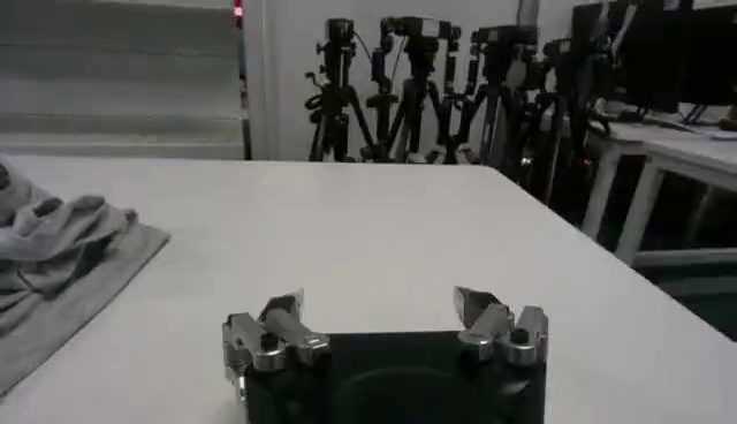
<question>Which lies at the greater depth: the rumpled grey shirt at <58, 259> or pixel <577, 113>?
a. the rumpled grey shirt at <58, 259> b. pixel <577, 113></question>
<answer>b</answer>
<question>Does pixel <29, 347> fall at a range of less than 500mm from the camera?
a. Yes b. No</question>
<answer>a</answer>
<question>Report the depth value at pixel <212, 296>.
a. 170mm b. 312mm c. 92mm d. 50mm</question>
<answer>b</answer>
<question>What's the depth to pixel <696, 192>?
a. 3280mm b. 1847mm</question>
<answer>b</answer>
